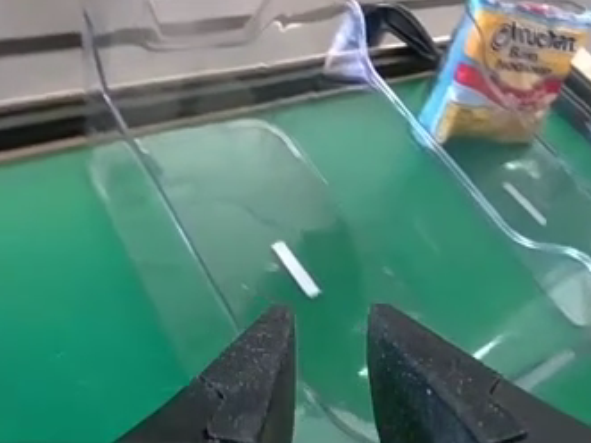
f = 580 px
For the TCP to reach the pale packet located at (507, 65), what translation is needed in the TCP frame?
Answer: 15.6cm to the right / 2.3cm up / 34.2cm forward
